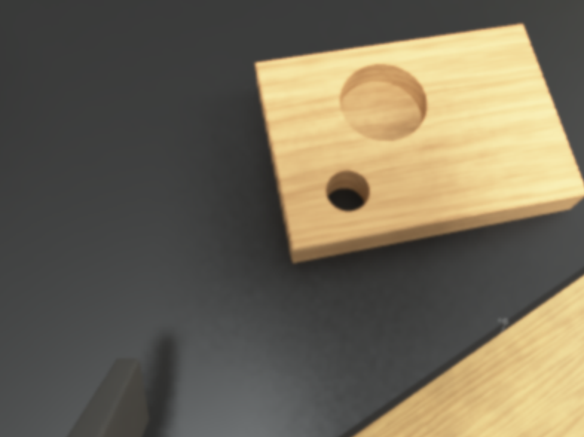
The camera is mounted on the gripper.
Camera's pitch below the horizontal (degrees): 71 deg
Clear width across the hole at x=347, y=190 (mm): 11 millimetres
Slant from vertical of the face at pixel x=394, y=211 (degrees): 90 deg
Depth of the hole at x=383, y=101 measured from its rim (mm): 9 millimetres
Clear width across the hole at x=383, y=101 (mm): 24 millimetres
